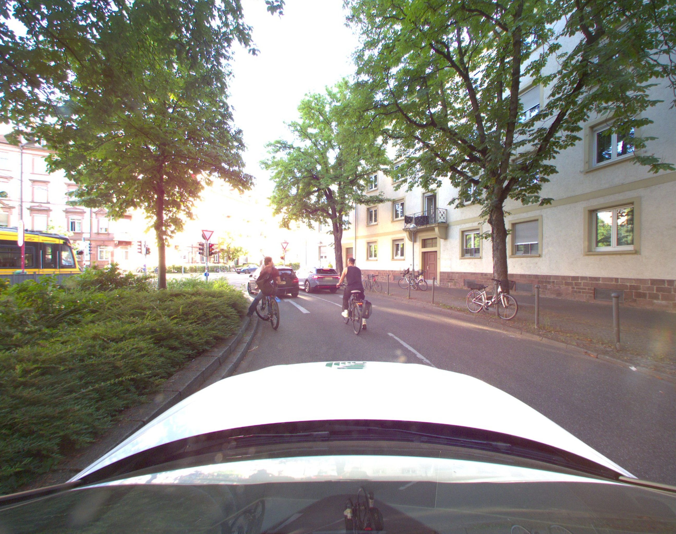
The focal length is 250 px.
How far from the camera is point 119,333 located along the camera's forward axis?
2930 mm

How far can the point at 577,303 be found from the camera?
29.9 feet

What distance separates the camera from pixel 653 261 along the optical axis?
768 centimetres

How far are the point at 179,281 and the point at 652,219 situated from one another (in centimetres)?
1789

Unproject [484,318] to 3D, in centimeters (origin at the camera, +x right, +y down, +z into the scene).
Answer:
(399, 147, 709)

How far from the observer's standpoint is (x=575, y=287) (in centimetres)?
966

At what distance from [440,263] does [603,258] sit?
8.06 metres

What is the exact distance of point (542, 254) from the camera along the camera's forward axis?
10.9m

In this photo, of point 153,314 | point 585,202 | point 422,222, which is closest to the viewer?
point 153,314

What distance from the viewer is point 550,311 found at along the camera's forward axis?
7803 millimetres

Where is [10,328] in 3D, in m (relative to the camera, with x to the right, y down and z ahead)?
(-4.04, 0.76, 3.07)

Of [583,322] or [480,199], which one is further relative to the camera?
[480,199]

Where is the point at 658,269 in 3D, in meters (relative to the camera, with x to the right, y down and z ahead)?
(9.44, 0.11, 7.57)

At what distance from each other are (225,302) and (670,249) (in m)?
12.3

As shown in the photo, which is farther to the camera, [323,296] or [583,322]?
[323,296]

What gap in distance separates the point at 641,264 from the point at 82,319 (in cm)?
1448

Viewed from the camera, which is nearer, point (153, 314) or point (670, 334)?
point (153, 314)

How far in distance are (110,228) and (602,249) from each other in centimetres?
4848

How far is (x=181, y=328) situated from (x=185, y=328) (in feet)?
0.21

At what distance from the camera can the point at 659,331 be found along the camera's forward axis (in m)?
5.43

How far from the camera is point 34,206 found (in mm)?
32439

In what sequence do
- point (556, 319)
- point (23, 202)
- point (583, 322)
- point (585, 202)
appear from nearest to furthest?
1. point (583, 322)
2. point (556, 319)
3. point (585, 202)
4. point (23, 202)

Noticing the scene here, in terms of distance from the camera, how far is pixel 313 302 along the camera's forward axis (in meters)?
10.8
